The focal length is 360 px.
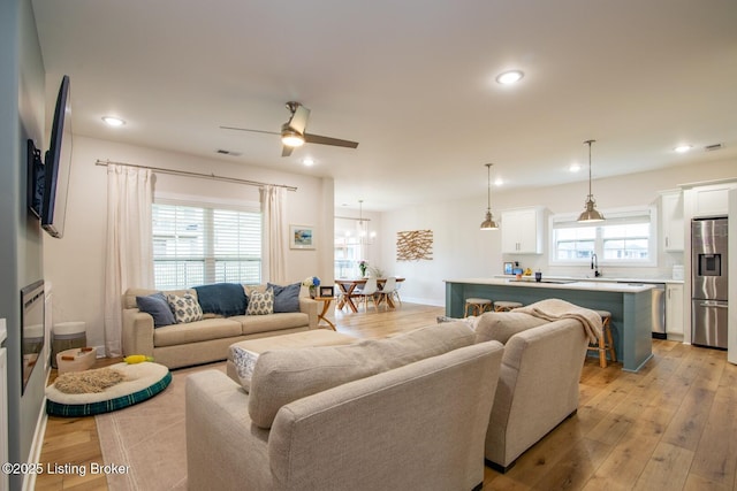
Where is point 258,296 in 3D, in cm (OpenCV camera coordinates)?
(-145, 67, 476)

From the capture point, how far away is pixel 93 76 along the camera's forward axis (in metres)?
2.81

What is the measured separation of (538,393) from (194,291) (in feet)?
13.2

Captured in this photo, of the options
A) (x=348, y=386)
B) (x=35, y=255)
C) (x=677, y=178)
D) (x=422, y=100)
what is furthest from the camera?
(x=677, y=178)

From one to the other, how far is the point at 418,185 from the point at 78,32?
18.0 ft

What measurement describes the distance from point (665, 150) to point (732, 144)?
2.22 feet

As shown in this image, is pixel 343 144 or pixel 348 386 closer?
pixel 348 386

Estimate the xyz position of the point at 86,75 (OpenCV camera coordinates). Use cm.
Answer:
(-218, -132, 279)

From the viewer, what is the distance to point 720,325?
4.63 metres

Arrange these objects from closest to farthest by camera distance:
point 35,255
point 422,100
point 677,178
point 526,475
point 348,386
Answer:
point 348,386, point 526,475, point 35,255, point 422,100, point 677,178

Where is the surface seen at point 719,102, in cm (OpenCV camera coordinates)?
(316, -129, 325)

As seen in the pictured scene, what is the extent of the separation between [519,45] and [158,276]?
4823mm

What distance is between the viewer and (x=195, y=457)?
5.31 feet

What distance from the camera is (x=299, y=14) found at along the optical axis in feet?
6.88

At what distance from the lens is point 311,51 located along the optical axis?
2473 mm

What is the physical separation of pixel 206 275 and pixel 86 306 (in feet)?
4.56

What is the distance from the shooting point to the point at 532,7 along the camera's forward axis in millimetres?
2023

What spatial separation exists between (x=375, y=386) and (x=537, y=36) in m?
2.35

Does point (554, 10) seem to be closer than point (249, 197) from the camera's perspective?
Yes

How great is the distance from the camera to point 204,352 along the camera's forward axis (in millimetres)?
3969

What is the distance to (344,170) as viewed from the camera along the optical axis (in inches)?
230

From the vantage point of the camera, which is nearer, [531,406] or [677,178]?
[531,406]

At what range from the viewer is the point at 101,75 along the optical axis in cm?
279
